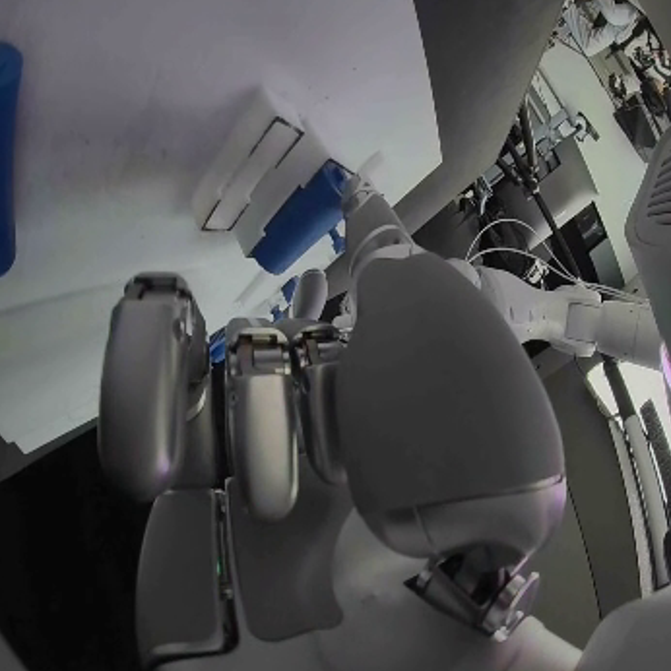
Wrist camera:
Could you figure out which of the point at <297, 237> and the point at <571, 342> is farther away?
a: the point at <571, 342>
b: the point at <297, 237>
a

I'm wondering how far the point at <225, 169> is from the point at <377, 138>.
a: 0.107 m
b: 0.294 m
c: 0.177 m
a

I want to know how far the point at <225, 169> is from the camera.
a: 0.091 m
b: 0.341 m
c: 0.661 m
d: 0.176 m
a

